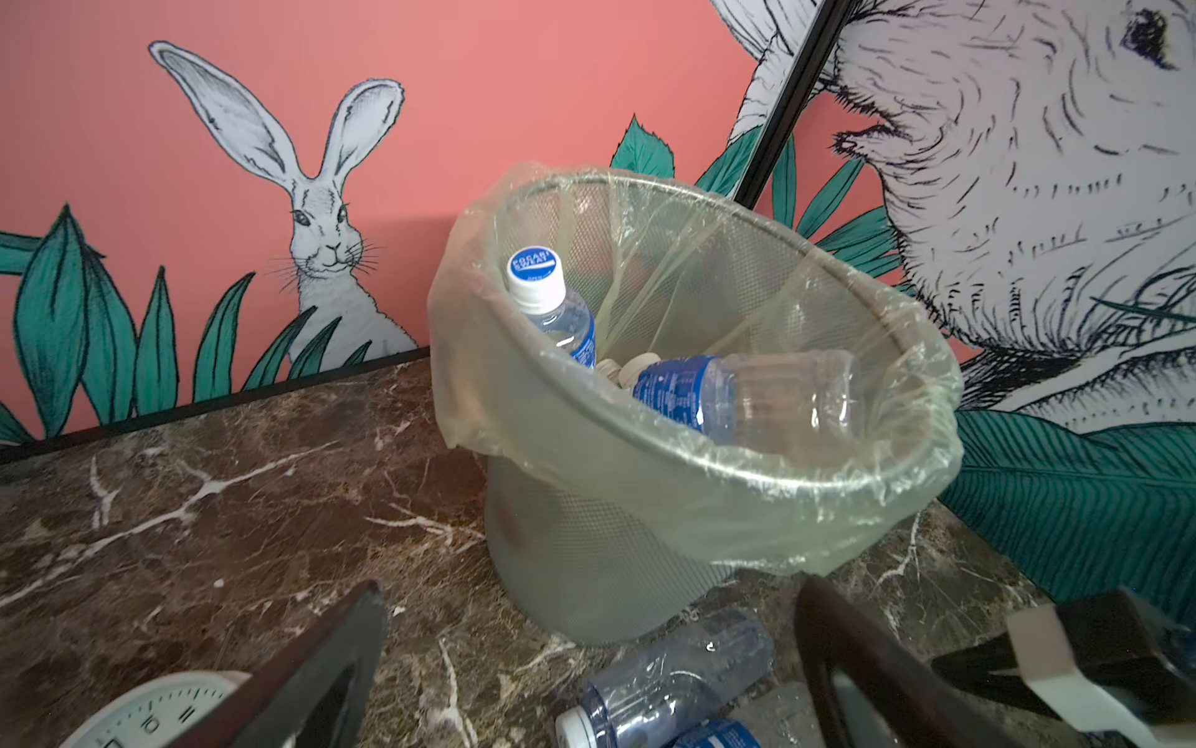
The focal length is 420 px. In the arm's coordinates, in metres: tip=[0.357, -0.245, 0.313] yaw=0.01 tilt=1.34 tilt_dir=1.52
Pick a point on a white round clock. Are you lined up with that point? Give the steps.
White round clock: at (154, 712)
Spot straight below the gripper: below the picture
Error right in the picture ≈ -0.192 m
Error up in the picture ≈ 0.025 m
Picture right, in the arm's axes = (cos(yaw), sin(yaw)) = (cos(0.01), sin(0.01)) = (1.000, 0.010)
Picture up, in the arm's axes = (-sin(yaw), cos(yaw)) = (-0.010, 1.000)
Move = error right · picture right + error up · picture up = -0.192 · (1.000, 0.010) + 0.025 · (-0.010, 1.000) = (-0.192, 0.023) m
New position = tip + move = (0.357, -0.245) + (-0.192, 0.023) = (0.165, -0.222) m
Length of the move = √((-0.192)² + 0.023²) = 0.193 m
Lined up (within 0.02 m)? 0.193 ≥ 0.02, so no
